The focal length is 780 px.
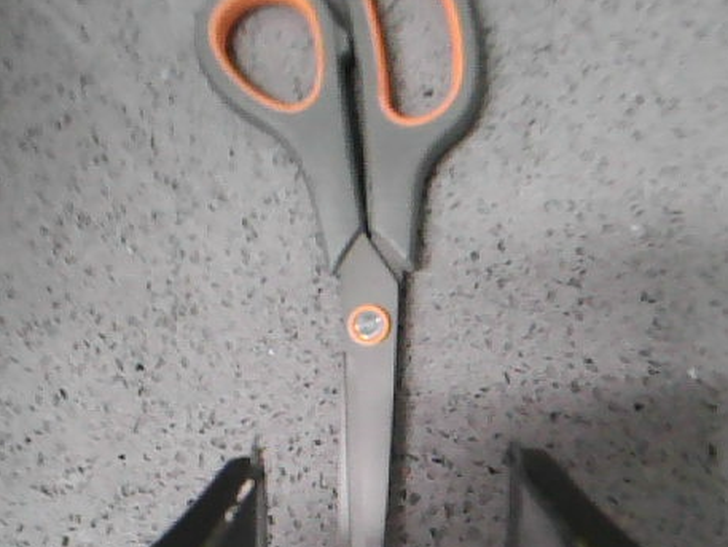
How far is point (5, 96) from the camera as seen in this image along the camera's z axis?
0.784 ft

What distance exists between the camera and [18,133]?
0.235 meters

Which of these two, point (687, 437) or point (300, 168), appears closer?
point (687, 437)

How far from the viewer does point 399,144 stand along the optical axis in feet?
0.690

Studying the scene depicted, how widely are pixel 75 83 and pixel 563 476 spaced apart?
195 mm

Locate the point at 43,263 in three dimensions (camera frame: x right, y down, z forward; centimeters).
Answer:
(-8.9, -0.3, 22.3)

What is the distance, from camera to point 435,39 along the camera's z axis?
228 mm

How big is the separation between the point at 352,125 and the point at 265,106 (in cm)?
2.5

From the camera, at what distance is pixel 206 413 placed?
0.206 m

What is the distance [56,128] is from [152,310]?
64mm

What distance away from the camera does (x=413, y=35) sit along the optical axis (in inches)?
9.02

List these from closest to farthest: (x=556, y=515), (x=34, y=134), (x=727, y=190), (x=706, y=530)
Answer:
1. (x=556, y=515)
2. (x=706, y=530)
3. (x=727, y=190)
4. (x=34, y=134)

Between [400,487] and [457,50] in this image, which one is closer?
[400,487]

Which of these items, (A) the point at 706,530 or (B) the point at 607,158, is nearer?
(A) the point at 706,530

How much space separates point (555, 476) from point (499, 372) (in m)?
0.101

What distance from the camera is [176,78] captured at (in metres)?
0.235

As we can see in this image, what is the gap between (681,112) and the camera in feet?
0.710

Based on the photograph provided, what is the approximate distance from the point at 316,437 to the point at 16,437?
0.080m

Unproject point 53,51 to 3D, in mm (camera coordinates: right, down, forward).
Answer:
(-93, -66, 242)

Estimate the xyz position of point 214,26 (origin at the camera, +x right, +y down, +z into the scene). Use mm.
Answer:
(-42, -70, 227)

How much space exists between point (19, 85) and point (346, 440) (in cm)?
14.5

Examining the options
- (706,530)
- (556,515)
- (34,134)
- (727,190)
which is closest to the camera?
(556,515)

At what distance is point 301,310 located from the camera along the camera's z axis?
212 mm
